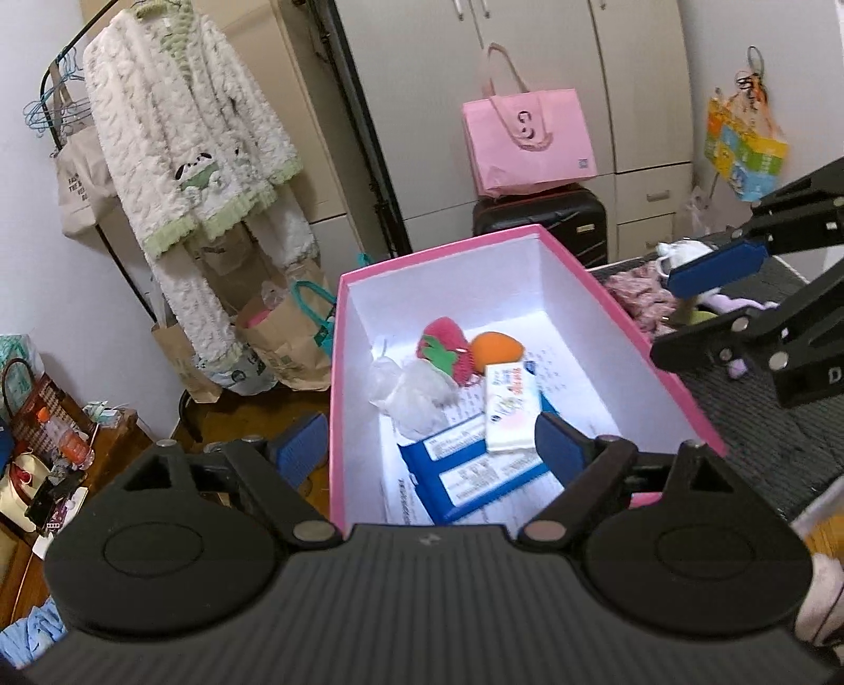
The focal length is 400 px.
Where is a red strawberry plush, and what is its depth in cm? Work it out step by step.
Pixel: (446, 345)
Endpoints: (423, 330), (473, 364)
Span in pixels = √((473 - 423)² + (364 - 330)²) = 60 px
Actual span ≈ 5.6 cm
Distance = focal length · actual span / span in pixels = 400 · 5.6 / 60 = 37.3 cm
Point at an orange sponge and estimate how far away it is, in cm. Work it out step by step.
Pixel: (496, 348)
Endpoints: (471, 357), (518, 341)
Span in pixels = √((518 - 471)² + (357 - 341)²) = 50 px
Actual span ≈ 4.7 cm
Distance = focal length · actual span / span in pixels = 400 · 4.7 / 50 = 37.6 cm
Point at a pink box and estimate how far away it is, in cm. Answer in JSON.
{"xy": [623, 316], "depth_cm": 24.5}
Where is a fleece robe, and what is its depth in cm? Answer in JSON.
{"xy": [190, 174], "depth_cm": 69.8}
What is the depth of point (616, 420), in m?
0.291
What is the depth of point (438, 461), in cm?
29.7
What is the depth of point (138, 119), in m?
0.552
